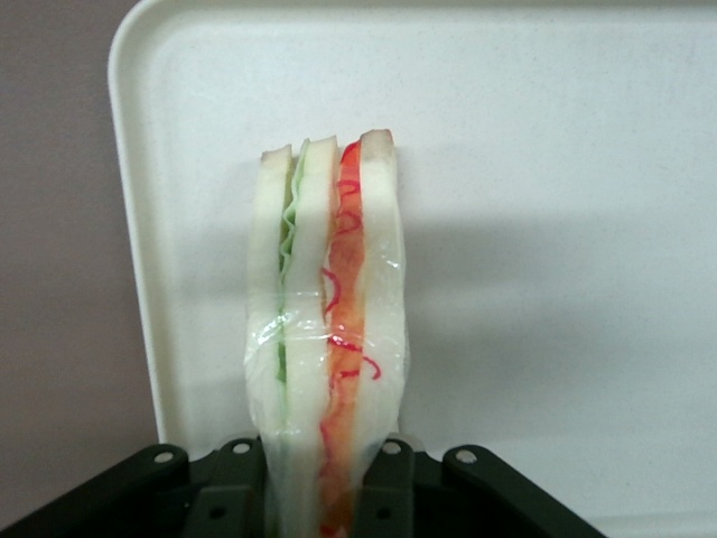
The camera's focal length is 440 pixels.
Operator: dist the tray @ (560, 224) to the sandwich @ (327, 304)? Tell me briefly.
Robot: Straight line: 129mm.
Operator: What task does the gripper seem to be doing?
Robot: Handling a wrapped sandwich
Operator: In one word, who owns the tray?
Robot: Unknown
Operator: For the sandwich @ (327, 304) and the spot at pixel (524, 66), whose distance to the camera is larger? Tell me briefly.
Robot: The more distant is the spot at pixel (524, 66).
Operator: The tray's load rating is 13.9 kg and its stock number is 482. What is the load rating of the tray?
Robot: The tray's load rating is 13.9 kg.
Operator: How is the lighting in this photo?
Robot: The lighting is rather dim, with soft shadows on the pale surface.
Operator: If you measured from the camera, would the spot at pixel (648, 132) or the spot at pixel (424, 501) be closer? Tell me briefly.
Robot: The spot at pixel (424, 501).
